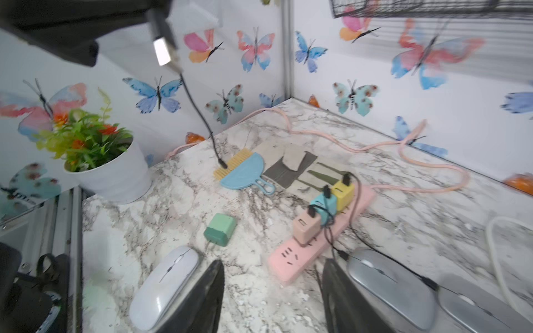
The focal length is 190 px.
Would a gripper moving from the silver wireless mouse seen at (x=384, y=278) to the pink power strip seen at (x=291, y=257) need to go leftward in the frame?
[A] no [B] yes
B
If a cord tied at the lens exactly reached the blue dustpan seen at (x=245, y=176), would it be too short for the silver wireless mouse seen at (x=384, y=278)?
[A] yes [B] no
B
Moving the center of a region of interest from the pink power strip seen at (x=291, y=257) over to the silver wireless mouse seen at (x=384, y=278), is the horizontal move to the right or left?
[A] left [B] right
B
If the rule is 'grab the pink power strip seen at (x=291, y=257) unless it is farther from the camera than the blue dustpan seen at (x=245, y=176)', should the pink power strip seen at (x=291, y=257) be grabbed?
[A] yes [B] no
A
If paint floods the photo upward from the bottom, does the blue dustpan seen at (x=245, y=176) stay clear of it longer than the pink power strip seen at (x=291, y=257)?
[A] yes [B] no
A
